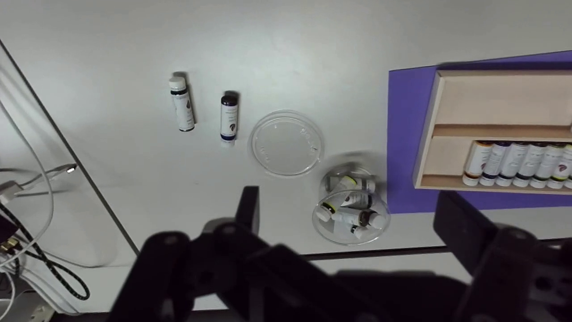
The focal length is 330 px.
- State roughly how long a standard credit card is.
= About 8.6 centimetres
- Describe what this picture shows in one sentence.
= A view from above a pale tabletop shows two small labelled bottles, a clear round lid, a clear container of more bottles, and a wooden box holding a row of bottles on a purple surface, with dark gripper parts at the bottom edge.
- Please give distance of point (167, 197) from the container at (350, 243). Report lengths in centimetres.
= 33.6
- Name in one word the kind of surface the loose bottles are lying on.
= Table
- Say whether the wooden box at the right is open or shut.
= Open
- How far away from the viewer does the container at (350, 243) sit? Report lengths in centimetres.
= 52.9
